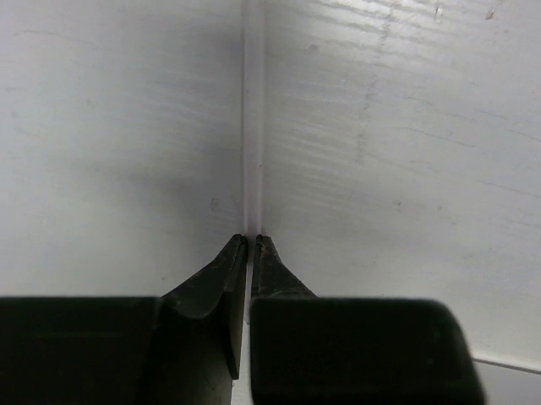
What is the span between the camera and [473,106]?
0.120 metres

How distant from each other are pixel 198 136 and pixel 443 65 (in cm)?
9.0

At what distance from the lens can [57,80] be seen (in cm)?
11.7

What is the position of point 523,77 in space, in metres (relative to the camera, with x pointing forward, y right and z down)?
(0.115, 0.091, -0.045)

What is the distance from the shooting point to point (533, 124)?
123 millimetres

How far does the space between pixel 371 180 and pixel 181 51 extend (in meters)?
0.086

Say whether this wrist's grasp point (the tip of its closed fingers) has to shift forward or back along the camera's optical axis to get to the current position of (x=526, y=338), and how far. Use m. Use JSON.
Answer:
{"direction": "forward", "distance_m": 0.034}

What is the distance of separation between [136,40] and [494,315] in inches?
8.30

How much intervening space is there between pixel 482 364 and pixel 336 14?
0.671 ft

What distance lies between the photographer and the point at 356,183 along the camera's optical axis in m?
0.136

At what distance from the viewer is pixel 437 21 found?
106 millimetres

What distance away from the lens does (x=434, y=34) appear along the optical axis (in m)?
0.108

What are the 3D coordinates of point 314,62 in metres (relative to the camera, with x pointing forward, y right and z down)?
(0.113, 0.017, -0.049)

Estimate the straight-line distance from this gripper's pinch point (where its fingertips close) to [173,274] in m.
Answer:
0.044

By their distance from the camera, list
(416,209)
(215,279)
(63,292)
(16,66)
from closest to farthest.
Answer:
(215,279), (16,66), (416,209), (63,292)

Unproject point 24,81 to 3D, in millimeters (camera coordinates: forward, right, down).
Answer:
(117, -85, -44)

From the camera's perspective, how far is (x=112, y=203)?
14.2cm

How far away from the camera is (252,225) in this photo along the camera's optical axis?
145 millimetres

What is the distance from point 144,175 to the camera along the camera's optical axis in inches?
5.32

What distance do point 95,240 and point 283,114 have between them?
10.3cm

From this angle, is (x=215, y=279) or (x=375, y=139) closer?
(x=215, y=279)

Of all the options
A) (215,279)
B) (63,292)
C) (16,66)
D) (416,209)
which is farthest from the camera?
(63,292)

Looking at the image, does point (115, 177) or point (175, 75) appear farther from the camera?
point (115, 177)

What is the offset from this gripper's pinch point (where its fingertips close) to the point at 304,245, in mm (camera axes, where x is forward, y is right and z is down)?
(3, 24, 2)

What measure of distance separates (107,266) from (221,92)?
101 millimetres

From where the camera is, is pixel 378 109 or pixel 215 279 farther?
pixel 378 109

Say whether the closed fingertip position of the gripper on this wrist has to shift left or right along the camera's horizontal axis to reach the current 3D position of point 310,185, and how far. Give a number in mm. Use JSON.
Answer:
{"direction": "right", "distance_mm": 24}
